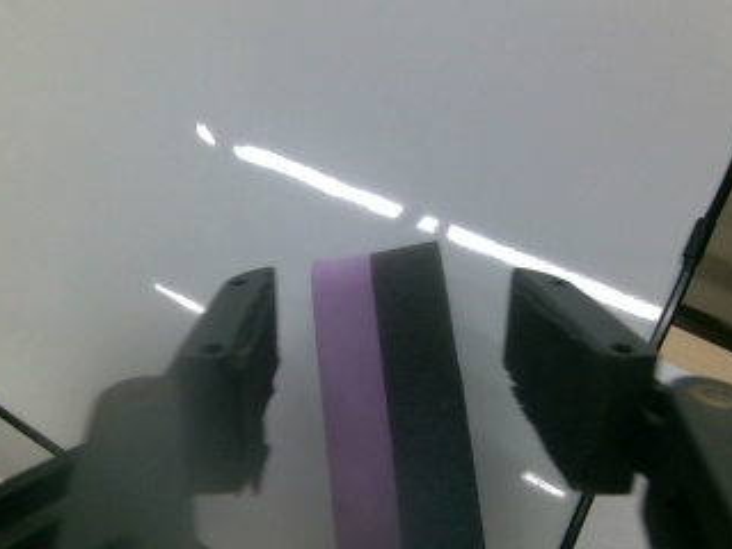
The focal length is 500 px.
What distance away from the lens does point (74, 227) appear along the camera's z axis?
0.163 meters

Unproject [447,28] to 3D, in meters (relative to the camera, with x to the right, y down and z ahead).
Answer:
(0.026, -0.079, 0.160)

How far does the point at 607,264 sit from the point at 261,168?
10.7 cm

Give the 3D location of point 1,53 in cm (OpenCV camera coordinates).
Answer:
(-13.7, -8.3, 18.0)

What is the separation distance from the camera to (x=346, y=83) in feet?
0.526

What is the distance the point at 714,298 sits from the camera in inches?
54.67

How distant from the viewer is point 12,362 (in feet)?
0.516

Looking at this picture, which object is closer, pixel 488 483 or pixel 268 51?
pixel 488 483

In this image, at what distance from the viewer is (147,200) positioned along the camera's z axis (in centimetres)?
16.1

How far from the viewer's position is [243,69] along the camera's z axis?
0.166 m

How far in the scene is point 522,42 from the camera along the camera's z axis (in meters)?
0.157

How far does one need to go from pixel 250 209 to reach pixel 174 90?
0.052 metres

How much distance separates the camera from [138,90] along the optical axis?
16.9 cm

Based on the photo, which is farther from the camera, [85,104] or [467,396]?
[85,104]

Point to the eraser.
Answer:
[396, 401]

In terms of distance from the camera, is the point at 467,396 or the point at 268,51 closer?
the point at 467,396

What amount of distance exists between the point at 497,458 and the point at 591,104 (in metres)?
0.107

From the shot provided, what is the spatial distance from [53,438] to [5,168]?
96 millimetres
